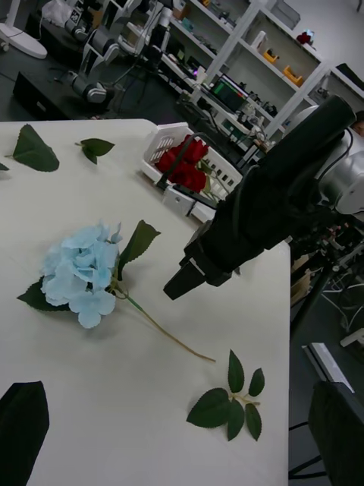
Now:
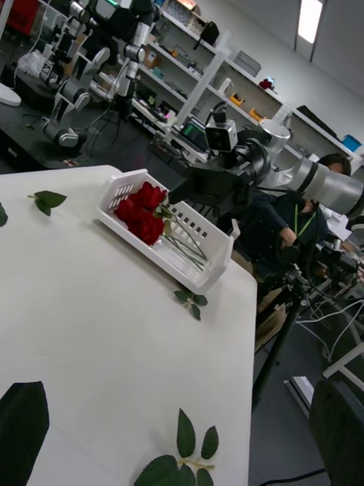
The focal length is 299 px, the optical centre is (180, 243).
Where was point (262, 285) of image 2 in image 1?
[295, 249]
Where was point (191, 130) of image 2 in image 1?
[222, 88]
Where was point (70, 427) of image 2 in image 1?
[134, 355]
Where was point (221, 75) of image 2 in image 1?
[255, 27]
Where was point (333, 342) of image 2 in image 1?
[353, 314]
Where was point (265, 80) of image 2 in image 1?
[304, 33]
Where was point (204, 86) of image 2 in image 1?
[236, 41]
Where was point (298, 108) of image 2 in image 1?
[337, 67]
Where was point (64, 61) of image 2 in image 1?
[93, 8]
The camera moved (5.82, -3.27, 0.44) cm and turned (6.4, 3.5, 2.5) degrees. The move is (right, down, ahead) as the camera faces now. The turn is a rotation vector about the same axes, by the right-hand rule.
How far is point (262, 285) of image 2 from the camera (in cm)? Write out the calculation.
Match in image 1: (295, 249)
Lens distortion: small
Without the rotation = (295, 249) rotated by (-6.4, -3.5, -2.5) degrees = (276, 278)
Parallax in x = 276 - 262 = 14 px
Pixels from centre = 276 - 180 = 96 px
Depth = (focal length · move right - pixels from centre · move ahead) / parallax = (299 · 5.82 - 96 · 0.44) / 14 = (1740.18 - 42.24) / 14 = 1697.94 / 14 = 121.3 cm
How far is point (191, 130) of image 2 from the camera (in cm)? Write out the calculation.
Match in image 1: (222, 88)
Lens distortion: small
Without the rotation = (222, 88) rotated by (-6.4, -3.5, -2.5) degrees = (196, 128)
Parallax in x = 196 - 191 = 5 px, too small to triangulate
Depth by eye ≈ 331.2 cm
